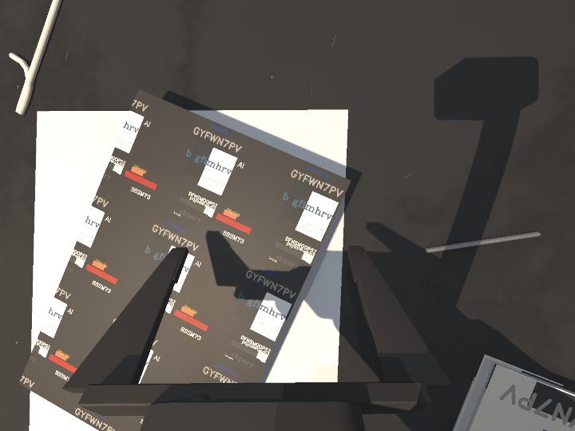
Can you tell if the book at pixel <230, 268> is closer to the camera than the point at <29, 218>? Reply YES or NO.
YES
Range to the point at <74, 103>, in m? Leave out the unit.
0.192
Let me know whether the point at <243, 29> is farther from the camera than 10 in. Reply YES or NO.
NO
